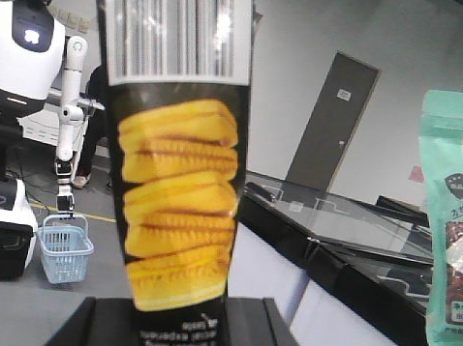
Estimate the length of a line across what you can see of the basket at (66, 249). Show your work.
True size ≈ 32.6 cm
Opposite edges: (61, 215), (72, 282)
Size in the image = sqrt((72 - 61)^2 + (282 - 215)^2) = 68 px
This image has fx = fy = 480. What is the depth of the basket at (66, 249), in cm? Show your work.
Depth = focal length * true size / size in the image = 480 * 32.6 / 68 = 230.1 cm
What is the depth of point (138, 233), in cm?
8.5
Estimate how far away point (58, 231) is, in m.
2.34
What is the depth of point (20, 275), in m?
2.17
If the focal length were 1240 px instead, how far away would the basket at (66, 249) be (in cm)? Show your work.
Depth = focal length * true size / size in the image = 1240 * 32.6 / 68 = 594.5 cm
